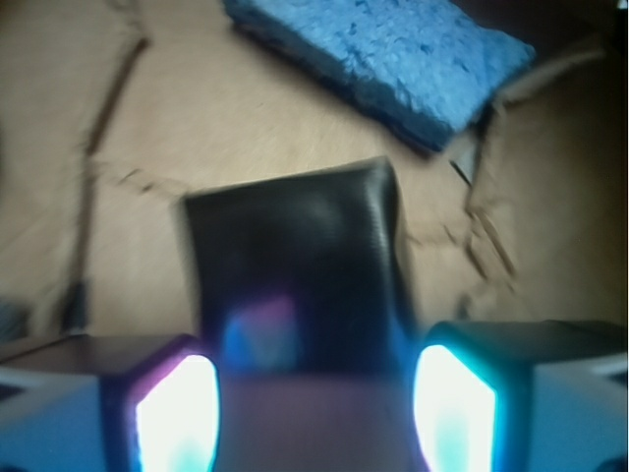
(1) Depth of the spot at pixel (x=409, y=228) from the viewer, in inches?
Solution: roughly 3.4 in
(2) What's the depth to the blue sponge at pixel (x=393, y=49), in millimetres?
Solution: roughly 67 mm
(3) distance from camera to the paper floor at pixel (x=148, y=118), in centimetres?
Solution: roughly 8.5 cm
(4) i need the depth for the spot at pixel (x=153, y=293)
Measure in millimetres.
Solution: roughly 84 mm
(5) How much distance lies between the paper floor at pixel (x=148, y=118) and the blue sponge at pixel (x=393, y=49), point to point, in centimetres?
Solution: roughly 6.4 cm
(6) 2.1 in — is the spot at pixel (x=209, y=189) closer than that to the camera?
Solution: no
